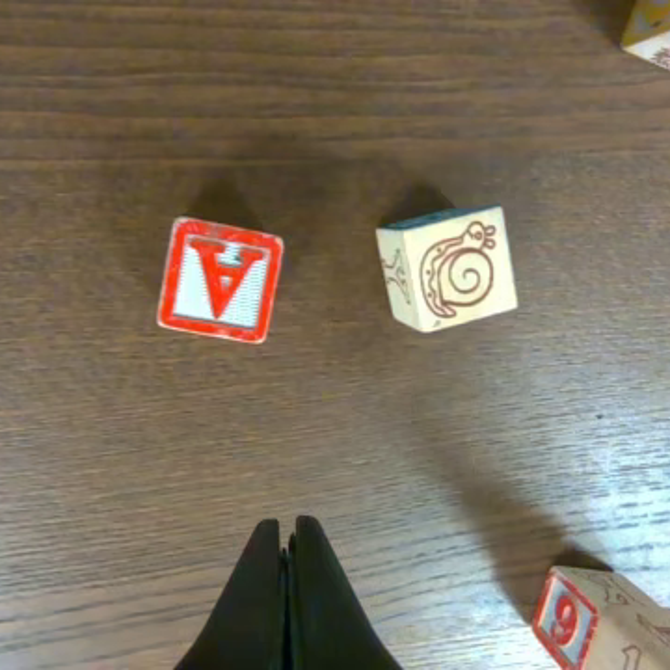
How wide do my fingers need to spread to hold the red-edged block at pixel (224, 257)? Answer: about 2.9 cm
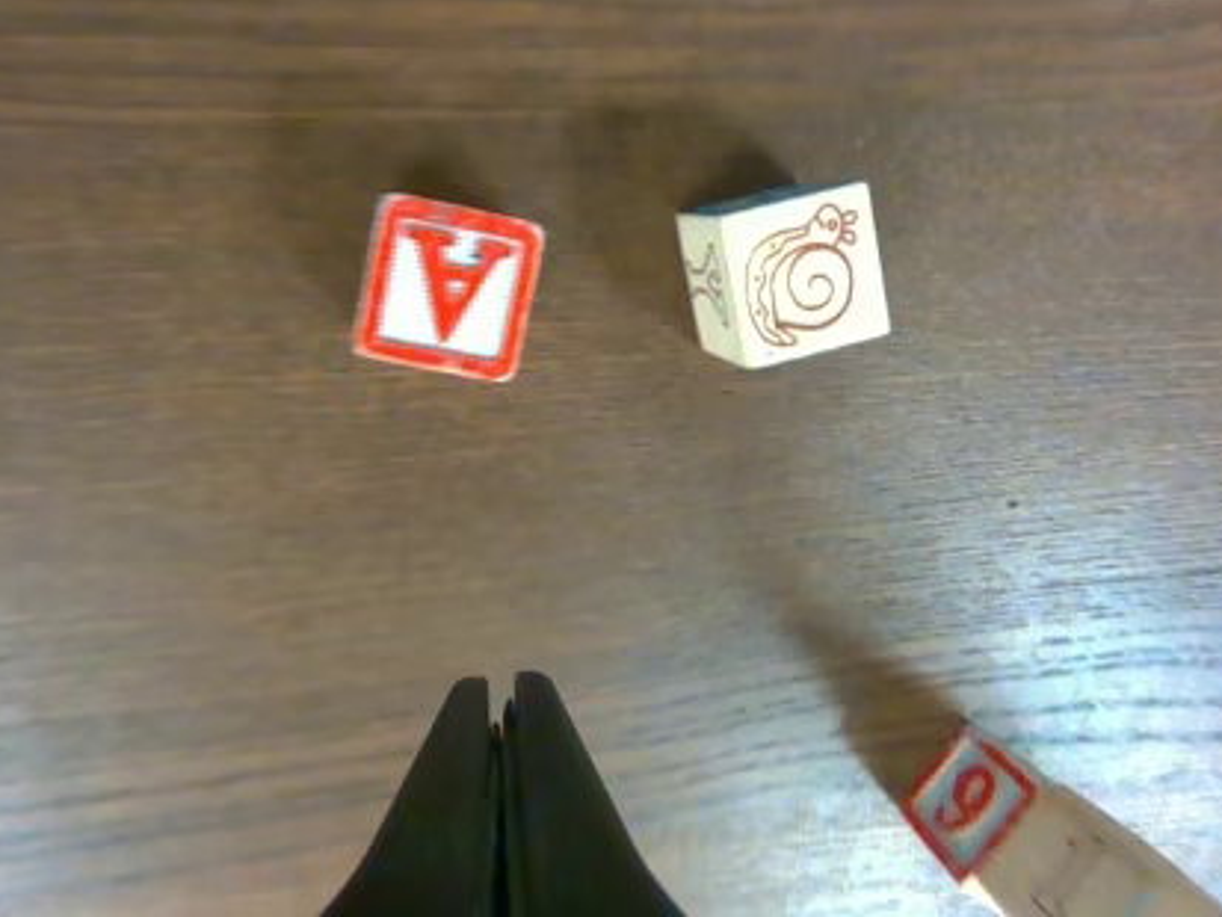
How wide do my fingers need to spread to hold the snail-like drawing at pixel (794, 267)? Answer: about 2.0 cm
